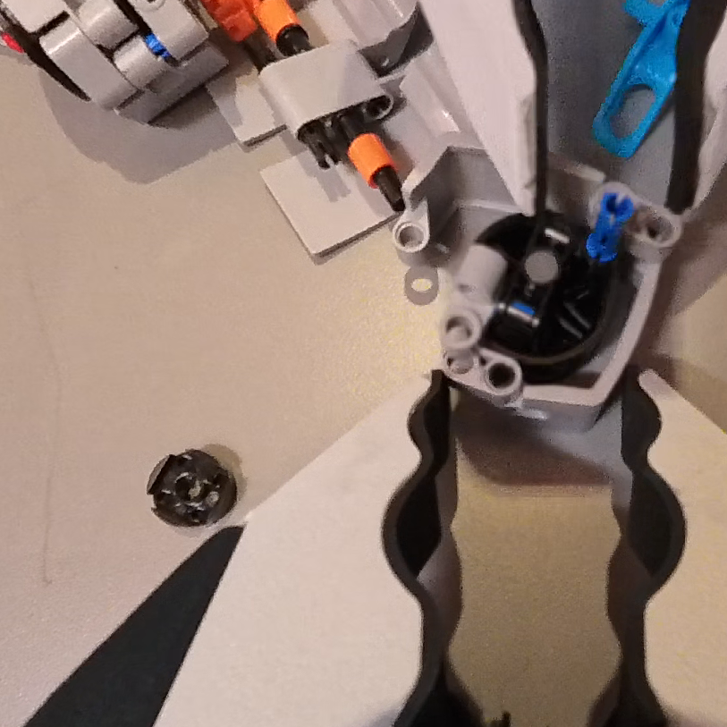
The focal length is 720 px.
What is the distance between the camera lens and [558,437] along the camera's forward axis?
0.483 ft

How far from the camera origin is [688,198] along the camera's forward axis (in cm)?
11.9

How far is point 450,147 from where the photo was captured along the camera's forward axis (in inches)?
5.80

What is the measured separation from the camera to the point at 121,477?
16.4 centimetres

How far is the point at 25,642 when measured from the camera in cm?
15.8

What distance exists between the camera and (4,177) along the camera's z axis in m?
0.190

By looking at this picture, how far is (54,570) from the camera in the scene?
16.1 cm

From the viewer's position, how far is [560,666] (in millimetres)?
134
